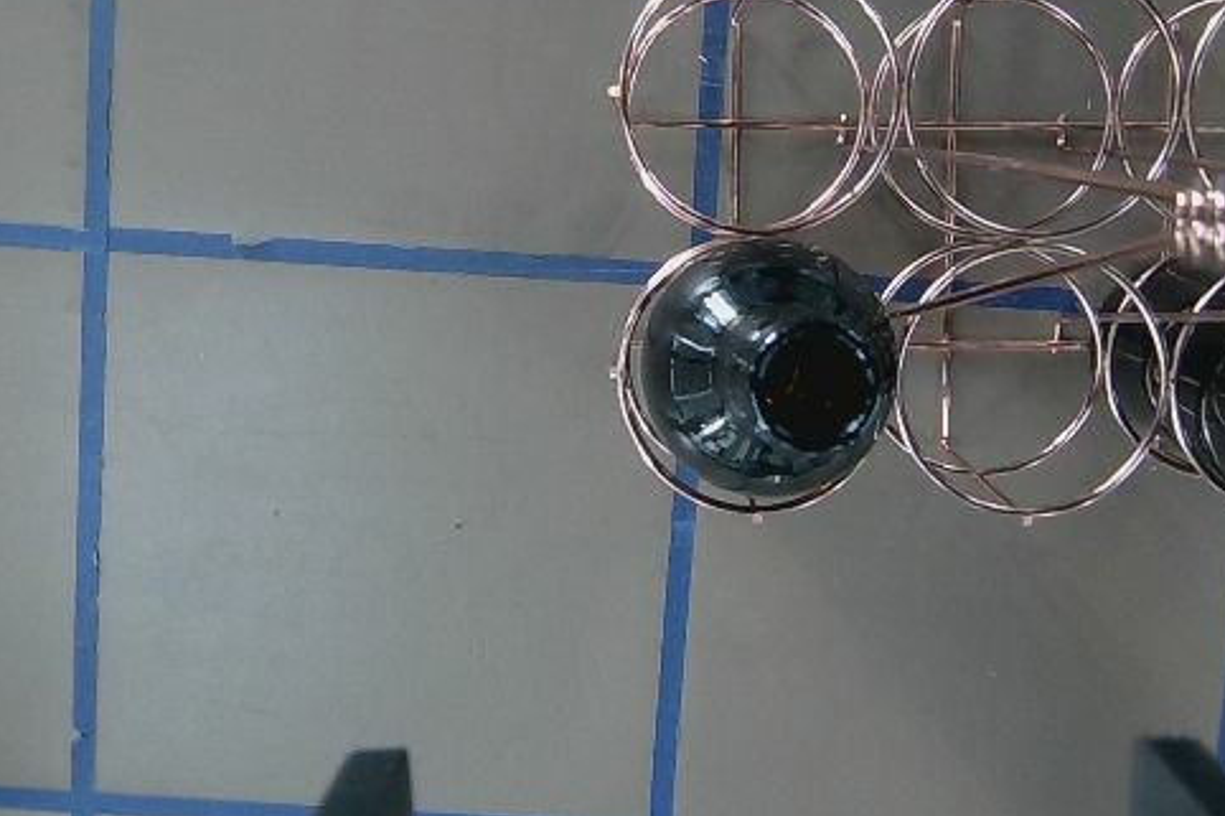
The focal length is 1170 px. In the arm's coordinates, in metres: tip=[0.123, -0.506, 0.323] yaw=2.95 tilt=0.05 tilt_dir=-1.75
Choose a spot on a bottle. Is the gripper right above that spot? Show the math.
Bottle: at (768, 346)
Going straight down, the gripper lands at: (710, 442)
Gap right in the image ≈ 0.006 m
Gap up in the image ≈ 0.053 m
Image right, in the arm's axes = (cos(yaw), sin(yaw)) = (cos(2.95), sin(2.95)) = (-0.982, 0.190)
Image up, in the arm's axes = (-sin(yaw), cos(yaw)) = (-0.190, -0.982)
Move = gap right × image right + gap up × image up = 0.006 × (-0.982, 0.190) + 0.053 × (-0.190, -0.982) = (-0.016, -0.051) m
Target = tip + move = (0.123, -0.506) + (-0.016, -0.051) = (0.107, -0.557) m
Length of the move = √((-0.016)² + (-0.051)²) = 0.053 m
Lined up (within 0.02 m)? 0.053 ≥ 0.02, so no
